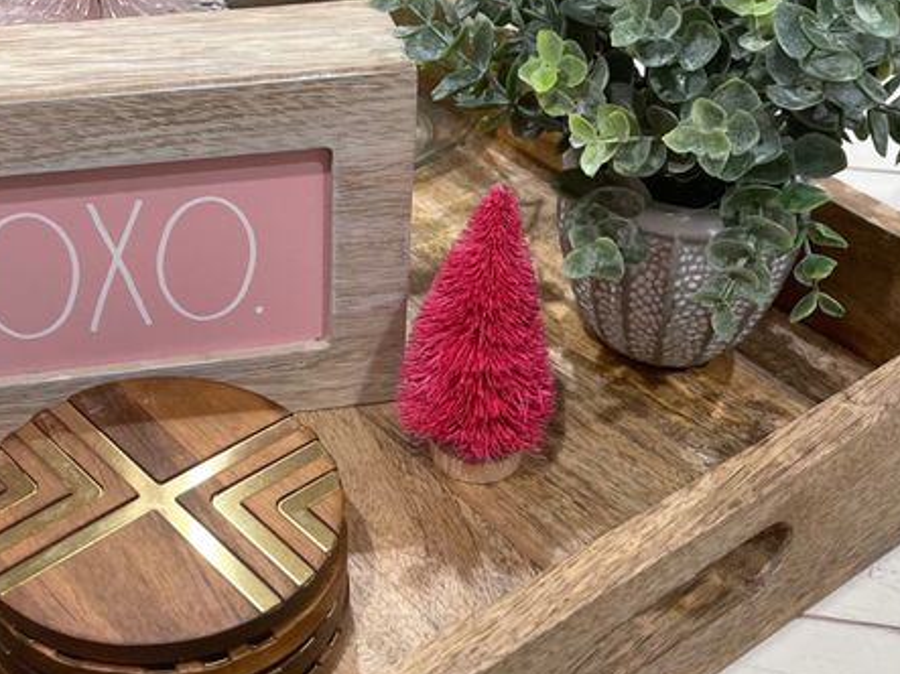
In the real world, how wide is the textured ceramic pot? Tell me briefly.
7.3 centimeters or so.
Seen from the camera, which is farther off, the textured ceramic pot or the gold geometric pattern coaster located at (157, 549)? Tell me briefly.
The more distant is the textured ceramic pot.
Distance from the textured ceramic pot located at (665, 291) to the gold geometric pattern coaster located at (157, 549)? Tell me briefly.
That's roughly 21.3 centimeters.
